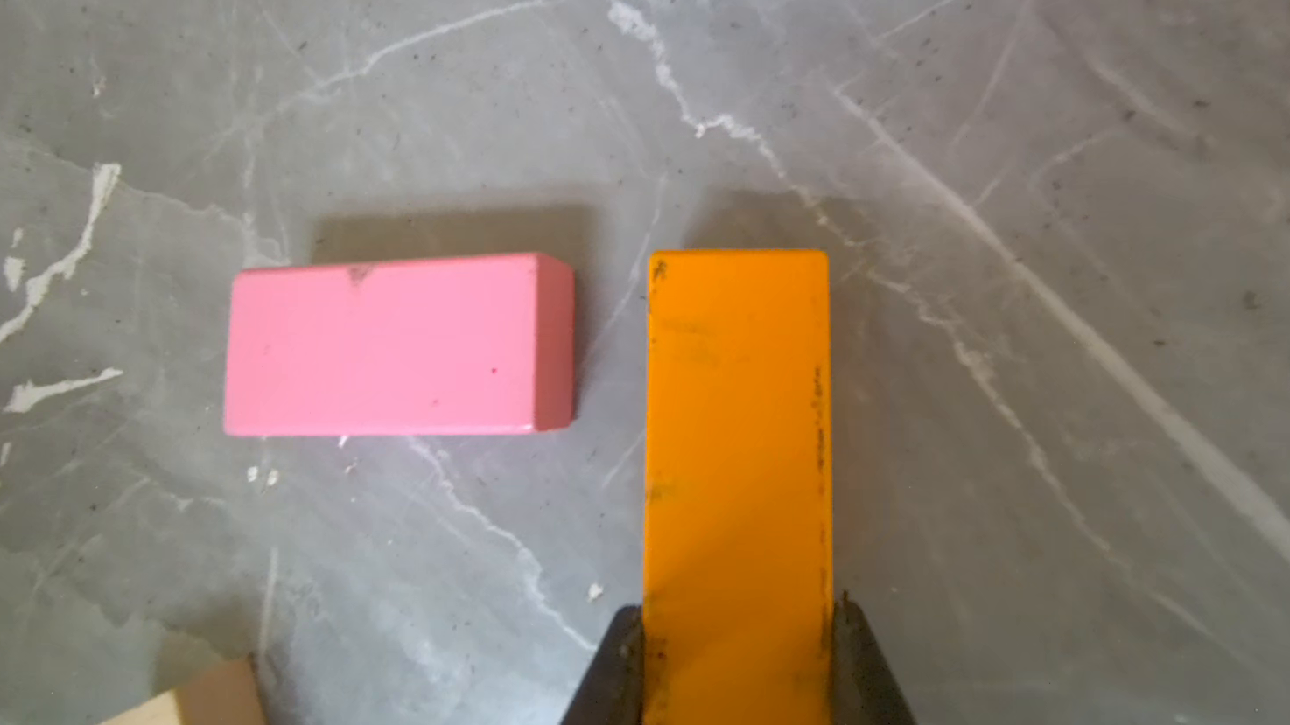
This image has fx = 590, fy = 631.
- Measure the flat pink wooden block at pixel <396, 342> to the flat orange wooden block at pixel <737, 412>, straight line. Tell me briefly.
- Approximately 6.4 cm.
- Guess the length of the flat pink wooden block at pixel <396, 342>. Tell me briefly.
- My estimate is 6.4 cm.
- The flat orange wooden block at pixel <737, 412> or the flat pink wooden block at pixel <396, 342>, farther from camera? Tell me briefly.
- The flat pink wooden block is the farther one.
